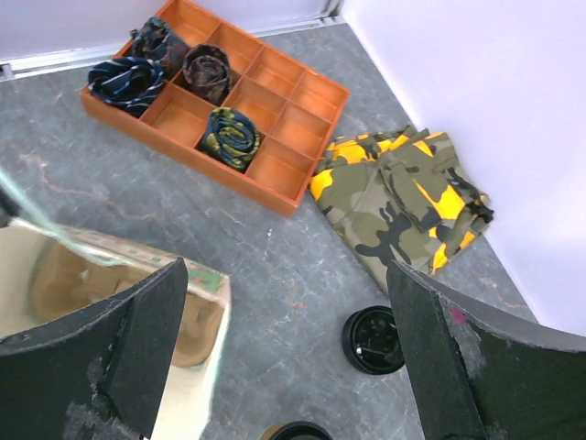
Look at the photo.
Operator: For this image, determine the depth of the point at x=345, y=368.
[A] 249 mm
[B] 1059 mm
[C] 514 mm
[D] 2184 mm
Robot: [C]
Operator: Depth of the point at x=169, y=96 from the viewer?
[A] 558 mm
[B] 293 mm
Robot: [A]
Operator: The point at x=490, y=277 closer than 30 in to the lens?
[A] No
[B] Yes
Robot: [B]
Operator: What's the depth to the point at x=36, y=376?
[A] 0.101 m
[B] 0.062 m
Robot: [B]
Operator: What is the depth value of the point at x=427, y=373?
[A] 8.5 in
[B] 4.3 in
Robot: [B]
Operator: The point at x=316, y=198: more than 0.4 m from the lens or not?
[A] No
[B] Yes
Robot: [B]
